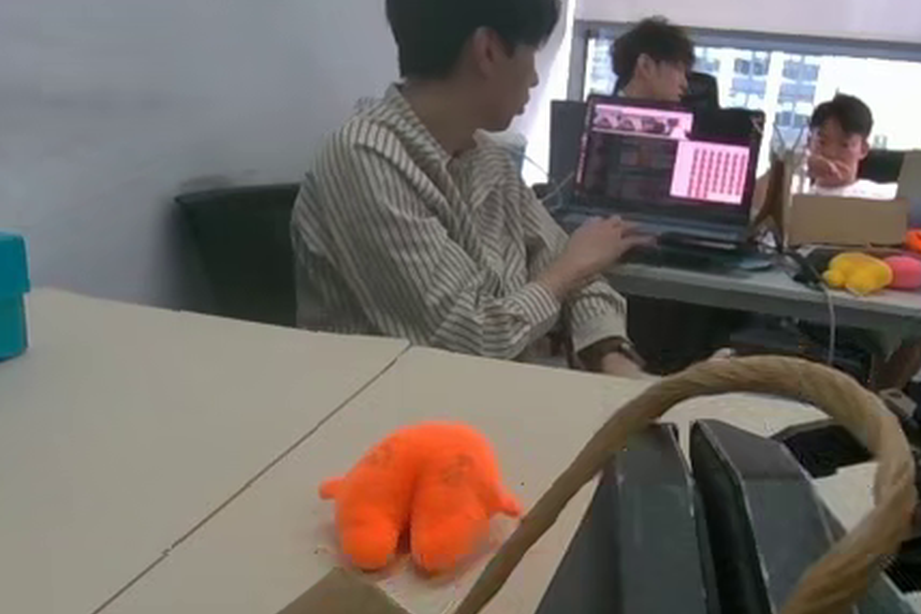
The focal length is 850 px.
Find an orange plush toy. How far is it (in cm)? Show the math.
Location: (428, 484)
Opposite edges: (346, 556), (492, 450)
Size in pixels = sqrt((492 - 346)^2 + (556 - 450)^2) = 180 px
True size ≈ 10.5 cm
Depth = focal length * true size / size in pixels = 850 * 10.5 / 180 = 49.6 cm
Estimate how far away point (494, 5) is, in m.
0.968
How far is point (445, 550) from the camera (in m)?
0.458
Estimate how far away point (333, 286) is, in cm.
102.8
